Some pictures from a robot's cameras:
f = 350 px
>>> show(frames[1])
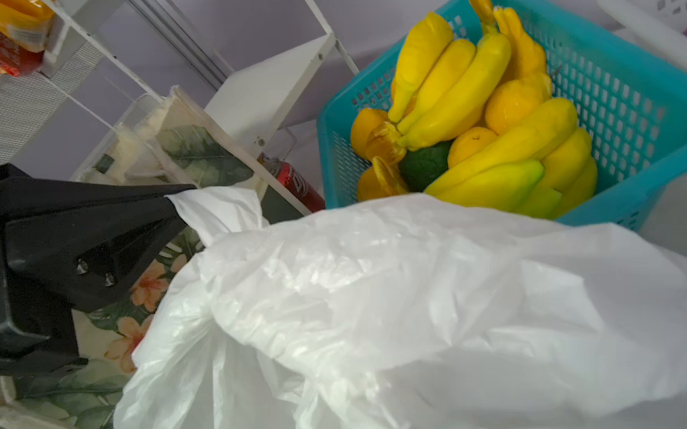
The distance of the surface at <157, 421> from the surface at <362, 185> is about 10.2 inches.
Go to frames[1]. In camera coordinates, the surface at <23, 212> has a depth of 6.8 inches.
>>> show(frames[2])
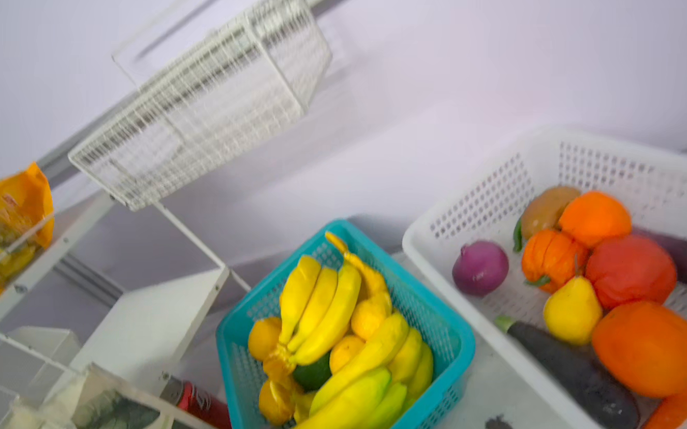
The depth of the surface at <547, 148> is 18.3 inches.
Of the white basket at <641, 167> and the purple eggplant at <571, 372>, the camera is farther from the white basket.
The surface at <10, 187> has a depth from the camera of 15.7 inches.
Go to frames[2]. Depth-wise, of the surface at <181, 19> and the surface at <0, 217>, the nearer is the surface at <0, 217>.
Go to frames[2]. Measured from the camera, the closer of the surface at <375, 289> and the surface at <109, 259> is the surface at <375, 289>.
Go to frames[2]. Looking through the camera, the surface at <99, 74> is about 21.2 inches away.
